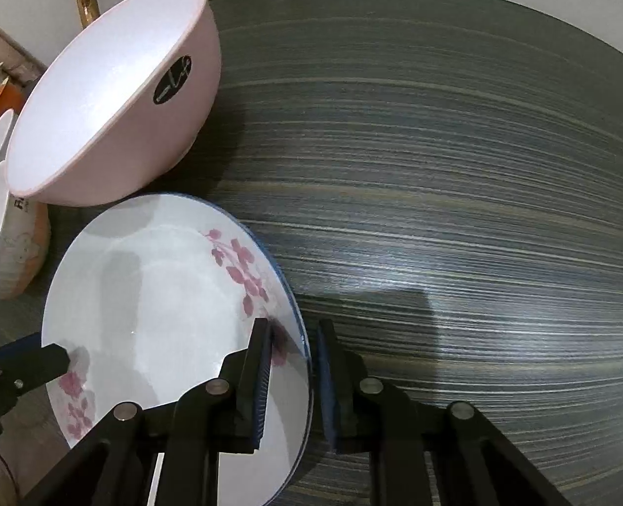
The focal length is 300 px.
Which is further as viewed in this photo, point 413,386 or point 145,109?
point 413,386

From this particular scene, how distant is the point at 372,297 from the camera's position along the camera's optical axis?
0.132 m

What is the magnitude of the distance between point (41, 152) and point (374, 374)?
0.226 meters

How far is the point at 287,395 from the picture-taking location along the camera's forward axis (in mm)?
106

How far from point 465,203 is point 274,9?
0.220 metres

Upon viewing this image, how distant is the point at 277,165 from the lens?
156 mm

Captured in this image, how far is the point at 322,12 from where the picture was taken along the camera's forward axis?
18.6 centimetres

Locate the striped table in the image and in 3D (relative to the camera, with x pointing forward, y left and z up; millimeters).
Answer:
(489,211), at (131, -88, 20)

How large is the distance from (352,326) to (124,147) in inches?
4.65

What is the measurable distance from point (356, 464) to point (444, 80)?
0.213m

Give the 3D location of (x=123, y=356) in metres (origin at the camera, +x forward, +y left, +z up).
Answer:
(0.141, 0.104, -0.059)

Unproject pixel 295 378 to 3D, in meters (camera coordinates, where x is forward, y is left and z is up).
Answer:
(0.106, 0.005, -0.047)

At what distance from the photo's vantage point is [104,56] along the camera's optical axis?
0.135 meters

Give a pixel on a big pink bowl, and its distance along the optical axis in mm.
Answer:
[114,97], 147 mm

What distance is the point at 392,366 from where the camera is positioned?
0.404 ft

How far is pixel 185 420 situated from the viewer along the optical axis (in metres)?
0.061

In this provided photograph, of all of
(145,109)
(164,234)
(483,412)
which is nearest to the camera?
(145,109)

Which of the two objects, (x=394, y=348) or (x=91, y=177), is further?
(x=394, y=348)

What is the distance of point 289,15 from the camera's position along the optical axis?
0.191m
